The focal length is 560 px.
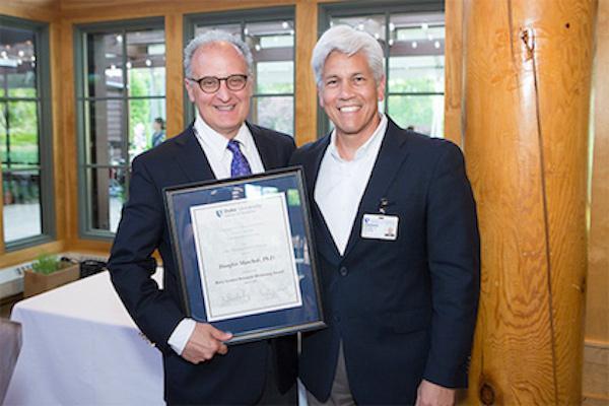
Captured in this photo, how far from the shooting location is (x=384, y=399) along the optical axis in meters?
1.46

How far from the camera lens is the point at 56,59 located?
5.65m

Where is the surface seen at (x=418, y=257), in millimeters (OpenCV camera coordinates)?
(288, 137, 1421)

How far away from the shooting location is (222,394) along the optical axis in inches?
62.1

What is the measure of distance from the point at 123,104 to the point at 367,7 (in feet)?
8.60

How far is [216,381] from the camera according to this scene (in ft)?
5.16

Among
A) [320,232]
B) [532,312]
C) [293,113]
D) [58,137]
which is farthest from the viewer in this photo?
[58,137]

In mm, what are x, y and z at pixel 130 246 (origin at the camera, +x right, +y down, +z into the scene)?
(-465, 115, 1506)

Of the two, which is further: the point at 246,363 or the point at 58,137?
the point at 58,137

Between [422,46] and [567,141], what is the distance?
3.51 meters

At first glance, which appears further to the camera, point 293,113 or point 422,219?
point 293,113

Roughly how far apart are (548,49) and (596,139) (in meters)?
1.83

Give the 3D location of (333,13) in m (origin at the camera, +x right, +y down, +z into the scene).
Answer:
(0.24, -1.55, 4.61)

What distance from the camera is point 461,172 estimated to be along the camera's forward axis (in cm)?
136

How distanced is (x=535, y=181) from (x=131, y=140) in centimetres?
498

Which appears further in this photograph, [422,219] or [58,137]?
[58,137]

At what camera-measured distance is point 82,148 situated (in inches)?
229

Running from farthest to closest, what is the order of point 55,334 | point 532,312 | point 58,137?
point 58,137 → point 55,334 → point 532,312

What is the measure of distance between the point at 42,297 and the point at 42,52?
4016 mm

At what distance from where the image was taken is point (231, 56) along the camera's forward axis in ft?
5.24

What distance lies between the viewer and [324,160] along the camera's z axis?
5.25 feet

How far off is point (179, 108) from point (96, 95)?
1224 mm

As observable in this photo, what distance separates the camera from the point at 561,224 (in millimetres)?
1199
